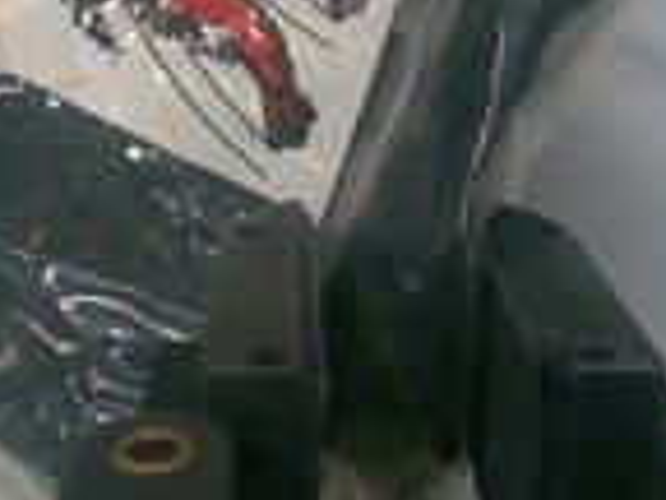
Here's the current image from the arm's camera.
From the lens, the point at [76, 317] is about 4.5 in away.
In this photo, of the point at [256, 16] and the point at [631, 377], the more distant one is the point at [256, 16].
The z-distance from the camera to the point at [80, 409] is 4.3 in.
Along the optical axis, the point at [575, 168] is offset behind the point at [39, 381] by 1.9 in.
